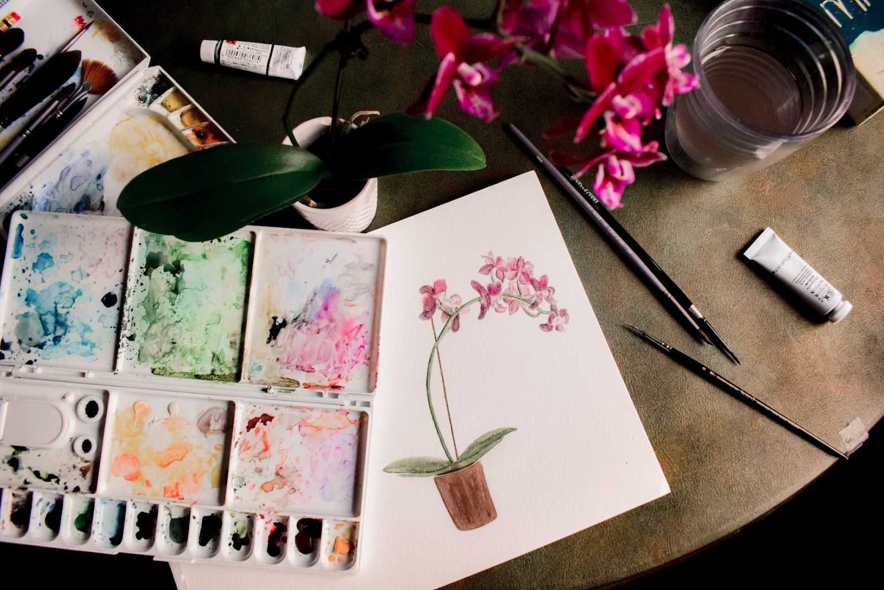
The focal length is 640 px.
Q1. need width of the white paint tube near (256,57)
Measure in millimeters.
A1. 19

Q2. How long is the white paint tube near (256,57) physically in millimeters?
A2. 70

Q3. Length of the thin paintbrush near (732,390) in millimeters?
A3. 165

Q4. Grasp planning: width of the thin paintbrush near (732,390) in millimeters?
A4. 7

Q5. Please tell me the depth of the white paint tube near (256,57) as seen from the camera. Measure in millimeters.
A5. 427

Q6. What is the direct line distance between the white paint tube near (256,57) and the thin paintbrush near (732,390) in millimeters?
A6. 383

